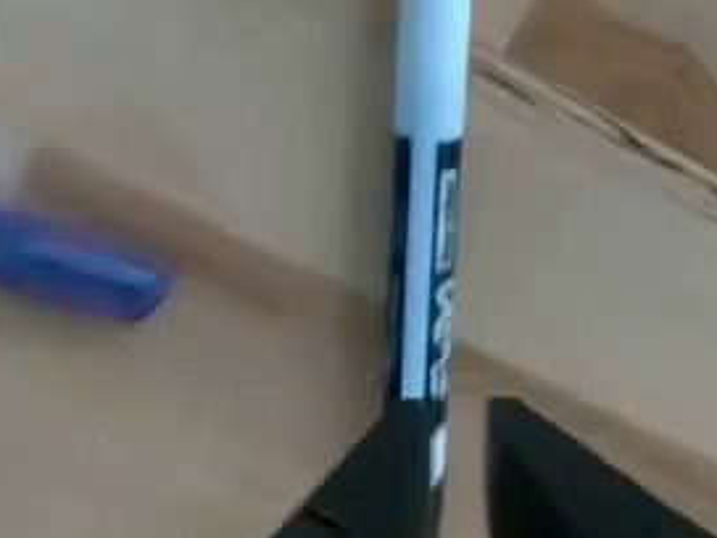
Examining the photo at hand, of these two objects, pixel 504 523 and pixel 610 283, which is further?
pixel 610 283

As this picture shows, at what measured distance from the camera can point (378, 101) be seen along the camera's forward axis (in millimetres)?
127

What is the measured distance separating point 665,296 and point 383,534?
8.7 cm

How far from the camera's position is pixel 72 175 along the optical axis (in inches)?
5.19

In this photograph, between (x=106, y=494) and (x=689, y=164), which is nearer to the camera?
(x=689, y=164)

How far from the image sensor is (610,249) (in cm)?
13.6

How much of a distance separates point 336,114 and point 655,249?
0.06 meters

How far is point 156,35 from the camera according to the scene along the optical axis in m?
0.12

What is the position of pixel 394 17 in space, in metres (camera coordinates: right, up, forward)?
(0.005, 0.036, 0.122)

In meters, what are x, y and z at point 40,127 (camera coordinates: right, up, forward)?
(-0.047, 0.021, 0.129)

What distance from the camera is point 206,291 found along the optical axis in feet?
0.46

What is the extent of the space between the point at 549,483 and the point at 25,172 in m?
0.09

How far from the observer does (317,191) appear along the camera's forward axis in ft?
0.43

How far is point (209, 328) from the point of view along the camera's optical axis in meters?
0.14

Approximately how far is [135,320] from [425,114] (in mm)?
56

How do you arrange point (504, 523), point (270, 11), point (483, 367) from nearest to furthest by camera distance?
point (504, 523) → point (270, 11) → point (483, 367)

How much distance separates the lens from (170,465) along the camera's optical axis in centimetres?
15.4
